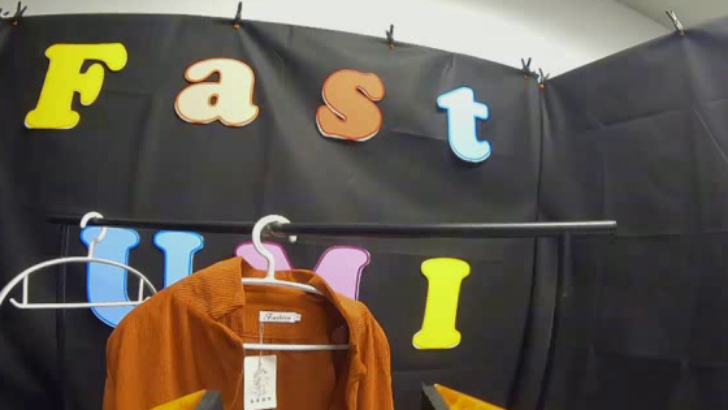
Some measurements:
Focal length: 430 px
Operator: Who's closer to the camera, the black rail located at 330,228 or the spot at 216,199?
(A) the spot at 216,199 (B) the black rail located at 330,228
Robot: B
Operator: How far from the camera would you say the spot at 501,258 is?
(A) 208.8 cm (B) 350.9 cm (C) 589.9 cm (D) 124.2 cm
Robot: D
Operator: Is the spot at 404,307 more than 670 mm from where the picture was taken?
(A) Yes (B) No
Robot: A
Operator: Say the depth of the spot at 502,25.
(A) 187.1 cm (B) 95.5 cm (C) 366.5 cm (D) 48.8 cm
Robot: A
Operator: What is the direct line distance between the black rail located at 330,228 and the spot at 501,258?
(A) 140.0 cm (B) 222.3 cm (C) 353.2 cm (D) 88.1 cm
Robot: D
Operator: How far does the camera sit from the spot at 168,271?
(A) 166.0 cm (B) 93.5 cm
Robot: B
